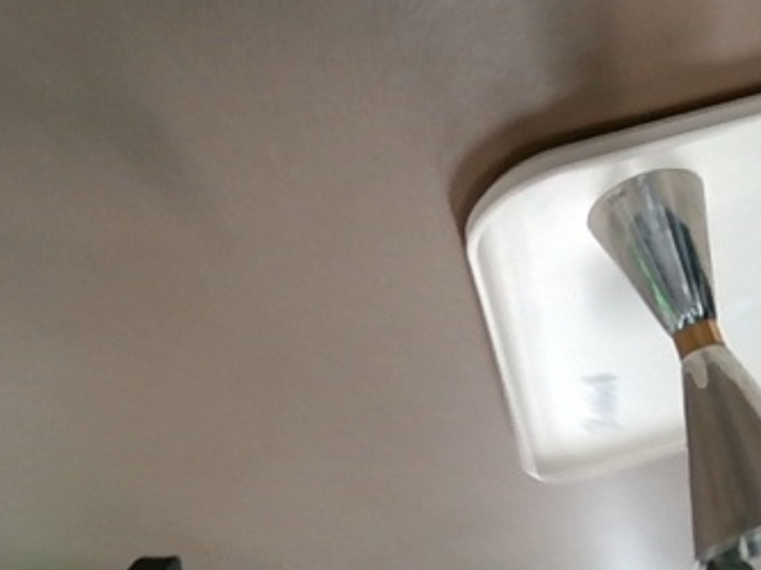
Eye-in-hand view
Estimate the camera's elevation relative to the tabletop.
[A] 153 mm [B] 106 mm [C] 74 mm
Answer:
A
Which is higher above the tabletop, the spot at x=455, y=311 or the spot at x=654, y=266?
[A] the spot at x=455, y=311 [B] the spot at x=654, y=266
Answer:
B
